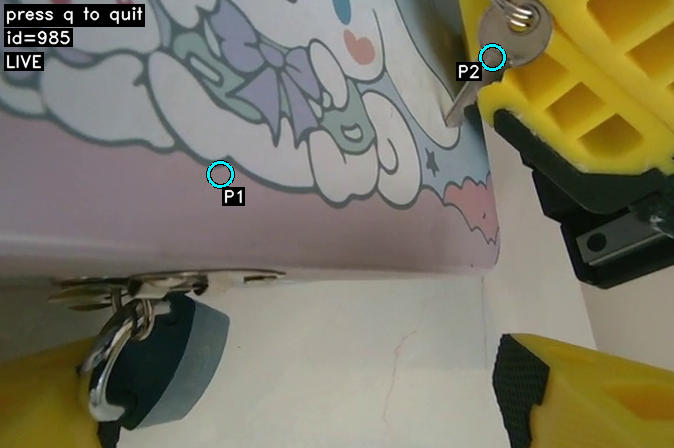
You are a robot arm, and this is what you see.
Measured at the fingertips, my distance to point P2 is 73 mm.
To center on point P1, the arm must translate left.
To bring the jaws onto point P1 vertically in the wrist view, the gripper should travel 50 mm up.
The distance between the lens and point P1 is 53 mm.
